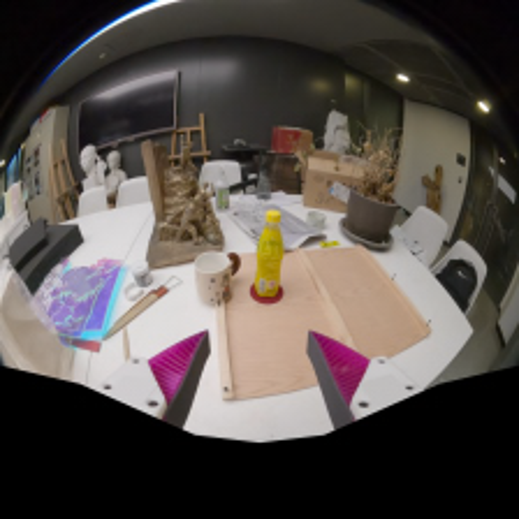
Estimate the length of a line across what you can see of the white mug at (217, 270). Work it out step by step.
True span ≈ 12.1 cm
Endpoints: (217, 253), (217, 302)
Apparent span = 302 − 253 = 49 px
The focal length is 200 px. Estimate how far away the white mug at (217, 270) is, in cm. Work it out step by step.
Depth = focal length × true span ÷ apparent span = 200 × 12.1 ÷ 49 = 49.4 cm
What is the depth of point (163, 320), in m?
0.441
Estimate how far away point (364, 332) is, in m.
0.433
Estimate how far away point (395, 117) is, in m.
2.382
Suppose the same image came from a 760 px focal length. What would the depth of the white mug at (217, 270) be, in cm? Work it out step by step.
Depth = focal length × true span ÷ apparent span = 760 × 12.1 ÷ 49 = 187.7 cm
